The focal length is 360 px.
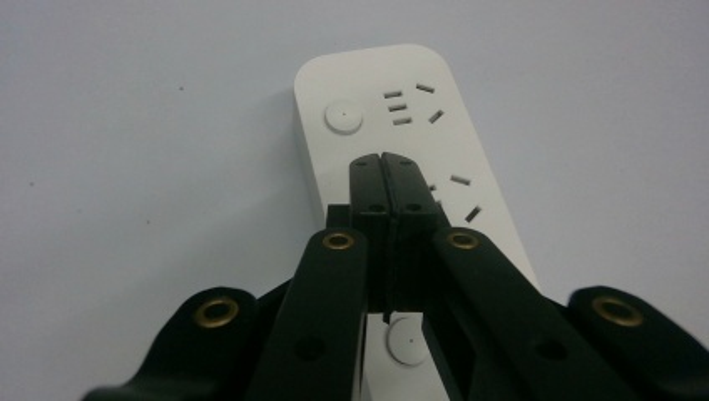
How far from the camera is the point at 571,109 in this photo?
19.6cm

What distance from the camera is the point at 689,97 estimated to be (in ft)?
0.686

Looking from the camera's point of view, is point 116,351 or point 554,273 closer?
point 116,351

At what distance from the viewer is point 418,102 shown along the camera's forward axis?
0.149 meters

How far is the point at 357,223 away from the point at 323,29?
153 mm

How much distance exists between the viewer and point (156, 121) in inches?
6.49

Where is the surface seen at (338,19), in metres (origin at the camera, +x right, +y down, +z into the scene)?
(-0.008, -0.101, 0.201)

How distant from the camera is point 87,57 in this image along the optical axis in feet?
0.569

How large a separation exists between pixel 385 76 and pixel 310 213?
6.6 centimetres

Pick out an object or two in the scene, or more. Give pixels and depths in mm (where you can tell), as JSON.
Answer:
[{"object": "power strip", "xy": [402, 151]}, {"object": "round button", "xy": [345, 117], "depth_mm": 141}]

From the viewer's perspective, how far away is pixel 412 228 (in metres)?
0.081

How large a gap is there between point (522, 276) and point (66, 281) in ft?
0.518

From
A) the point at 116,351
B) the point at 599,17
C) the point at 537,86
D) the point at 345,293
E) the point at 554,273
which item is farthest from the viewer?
the point at 599,17

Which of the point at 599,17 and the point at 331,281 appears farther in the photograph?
the point at 599,17

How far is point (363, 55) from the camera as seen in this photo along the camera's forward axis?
6.07 inches

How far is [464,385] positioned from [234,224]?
0.371ft

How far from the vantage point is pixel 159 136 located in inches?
6.40

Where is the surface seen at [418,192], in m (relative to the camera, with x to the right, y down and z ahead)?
(0.016, -0.002, 0.087)
